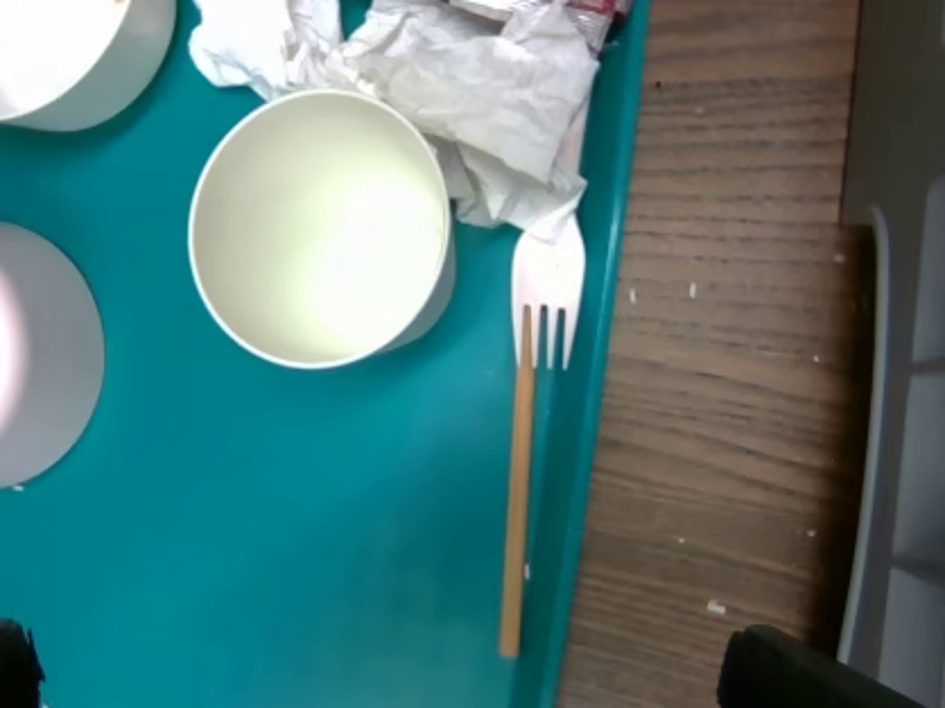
If this image were split down the middle into two tiles, which tile would hold the white cup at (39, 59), left or right? -> Left
Hit the white cup sideways toward the farthest side edge of the frame. Which way is that, left or right? -> Right
